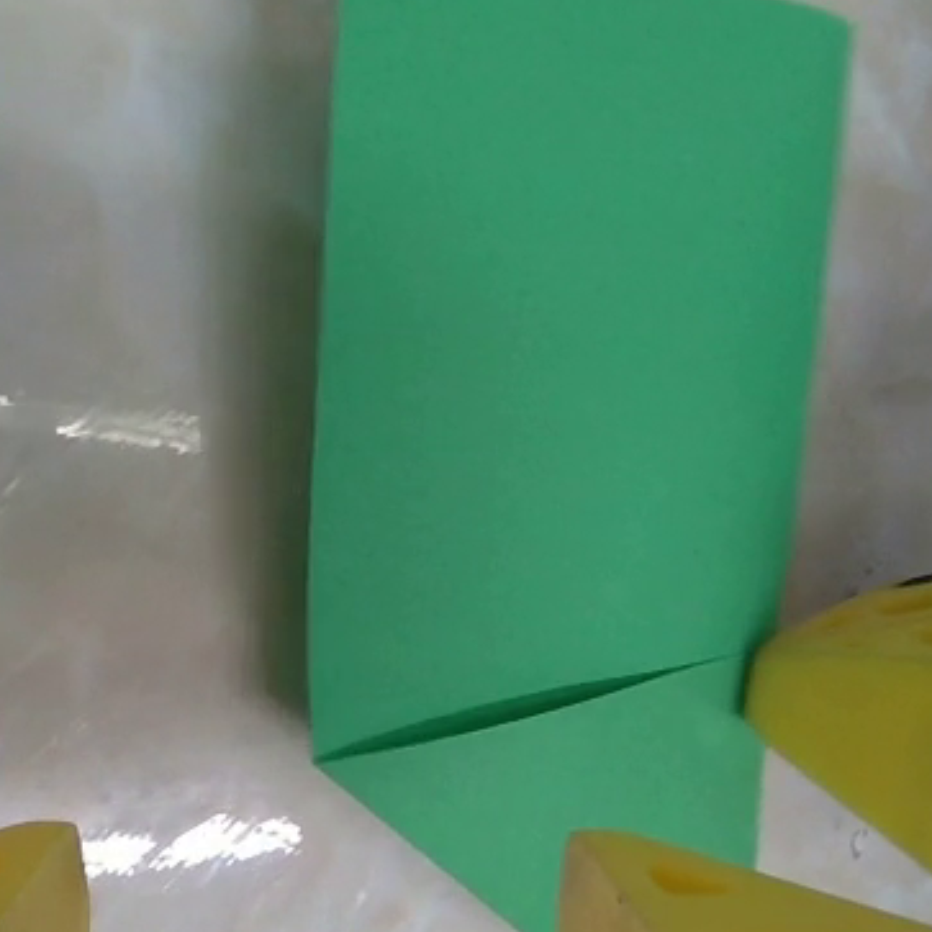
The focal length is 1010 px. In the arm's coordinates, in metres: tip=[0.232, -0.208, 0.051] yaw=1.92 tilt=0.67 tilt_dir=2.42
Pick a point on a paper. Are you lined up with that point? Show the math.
Paper: at (566, 345)
Going straight down, the gripper lands at: (141, 740)
Offset right in the image ~ 0.061 m
Offset up in the image ~ 0.049 m
Image right, in the arm's axes = (cos(yaw), sin(yaw)) = (cos(1.92), sin(1.92)) = (-0.342, 0.940)
Image up, in the arm's axes = (-sin(yaw), cos(yaw)) = (-0.940, -0.342)
Move = offset right * image right + offset up * image up = 0.061 * (-0.342, 0.940) + 0.049 * (-0.940, -0.342) = (-0.067, 0.041) m
New position = tip + move = (0.232, -0.208) + (-0.067, 0.041) = (0.165, -0.167) m
Distance to move = sqrt((-0.067)**2 + 0.041**2) = 0.079 m
Lined up (within 0.02 m)? 0.079 >= 0.02, so no
